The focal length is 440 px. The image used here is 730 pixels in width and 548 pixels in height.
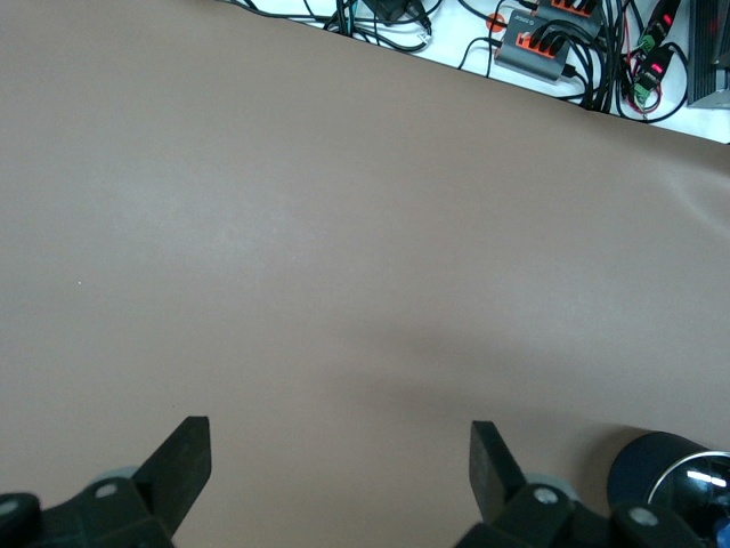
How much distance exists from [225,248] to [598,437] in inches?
23.26

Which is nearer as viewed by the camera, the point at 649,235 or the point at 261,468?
the point at 261,468

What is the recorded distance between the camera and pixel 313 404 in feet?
1.987

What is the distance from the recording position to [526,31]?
613mm

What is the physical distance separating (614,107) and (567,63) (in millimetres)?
95

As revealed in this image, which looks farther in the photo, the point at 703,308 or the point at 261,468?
the point at 703,308

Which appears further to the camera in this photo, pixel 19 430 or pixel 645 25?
pixel 645 25

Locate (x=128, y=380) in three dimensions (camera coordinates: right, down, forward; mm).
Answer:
(-324, 137, 591)

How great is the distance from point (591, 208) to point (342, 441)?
48.4 centimetres

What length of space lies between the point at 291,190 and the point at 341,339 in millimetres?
217

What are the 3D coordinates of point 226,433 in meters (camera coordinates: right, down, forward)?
(-0.193, 0.210, 0.598)

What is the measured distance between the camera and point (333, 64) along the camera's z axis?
2.014ft

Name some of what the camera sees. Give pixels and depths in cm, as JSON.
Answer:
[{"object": "pot", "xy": [667, 468], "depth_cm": 54.1}]

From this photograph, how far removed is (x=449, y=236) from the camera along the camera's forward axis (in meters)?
0.621

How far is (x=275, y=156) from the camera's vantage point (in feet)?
1.992

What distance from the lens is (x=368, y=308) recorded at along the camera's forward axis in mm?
612

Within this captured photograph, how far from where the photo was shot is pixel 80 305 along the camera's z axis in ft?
1.931

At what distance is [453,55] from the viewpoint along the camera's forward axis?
2.057 feet
